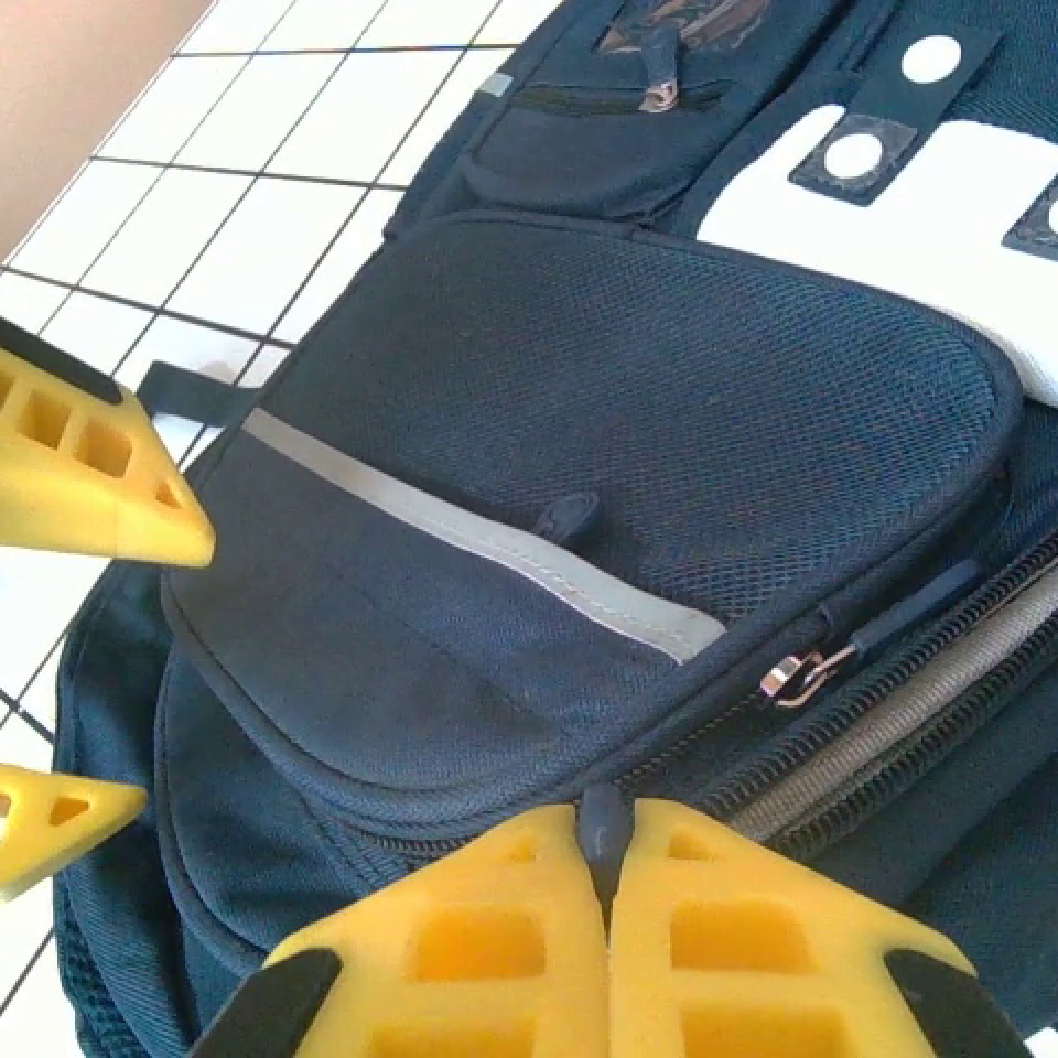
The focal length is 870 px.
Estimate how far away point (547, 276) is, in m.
0.229
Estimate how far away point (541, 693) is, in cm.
15.0
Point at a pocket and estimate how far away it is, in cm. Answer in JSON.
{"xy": [430, 660], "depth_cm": 16.6}
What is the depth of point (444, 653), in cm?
16.6
